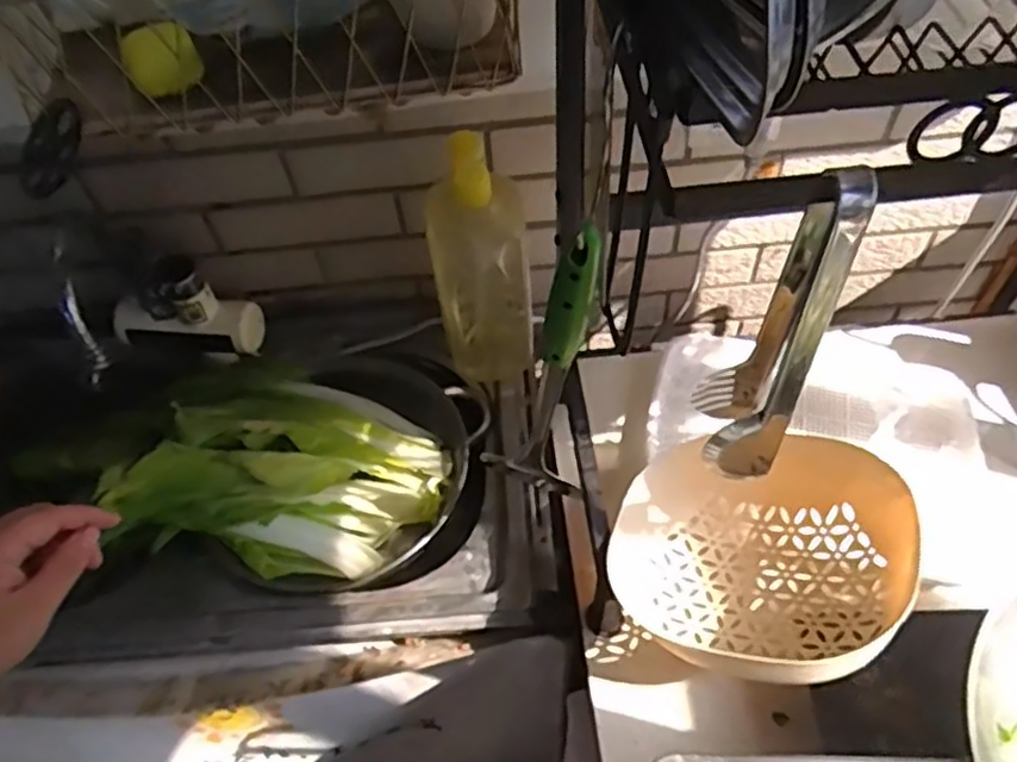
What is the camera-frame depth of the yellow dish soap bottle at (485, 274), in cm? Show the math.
Edge pixels: (468, 130), (488, 385)
Actual size across the line of sight ≈ 26.0 cm
Size in pixels = sqrt((488 - 468)^2 + (385 - 130)^2) = 256 px
Focal length ≈ 780 px
Depth = focal length * actual size / size in pixels = 780 * 26.0 / 256 = 79.2 cm
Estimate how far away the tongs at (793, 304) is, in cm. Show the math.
Edge pixels: (850, 168), (725, 473)
Actual size across the line of sight ≈ 17.8 cm
Size in pixels = sqrt((850 - 725)^2 + (473 - 168)^2) = 330 px
Depth = focal length * actual size / size in pixels = 780 * 17.8 / 330 = 42.1 cm
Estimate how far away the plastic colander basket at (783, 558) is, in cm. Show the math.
Edge pixels: (607, 554), (921, 554)
Actual size across the line of sight ≈ 25.9 cm
Size in pixels = 921 - 607 = 314 px
Depth = focal length * actual size / size in pixels = 780 * 25.9 / 314 = 64.3 cm
